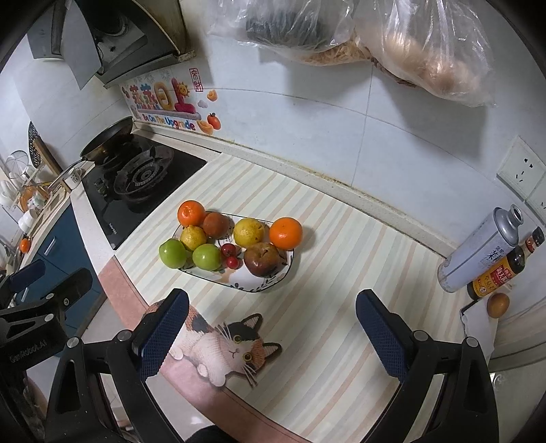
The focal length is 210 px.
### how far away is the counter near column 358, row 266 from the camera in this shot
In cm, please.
Maybe 40.0 centimeters.

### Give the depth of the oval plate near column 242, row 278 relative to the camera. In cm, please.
40.1 centimeters.

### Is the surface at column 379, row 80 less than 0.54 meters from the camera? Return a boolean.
true

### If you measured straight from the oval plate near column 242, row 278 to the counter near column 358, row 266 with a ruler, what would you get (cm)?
About 23.6 centimeters.

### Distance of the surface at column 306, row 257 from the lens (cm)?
Roughly 42.5 centimeters.

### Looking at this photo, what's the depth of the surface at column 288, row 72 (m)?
Depth: 0.319 meters.

